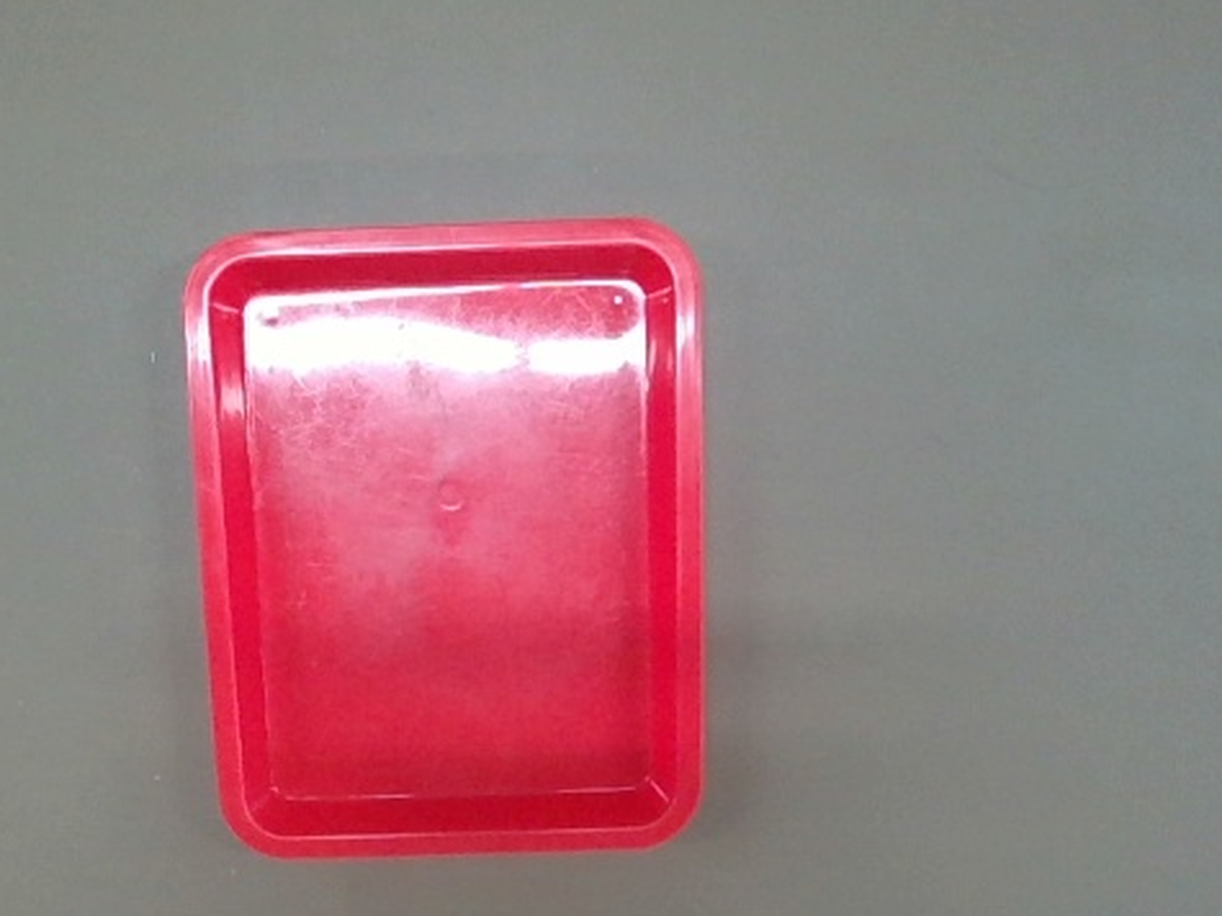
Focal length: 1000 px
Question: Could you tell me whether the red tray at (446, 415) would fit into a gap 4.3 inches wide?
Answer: No

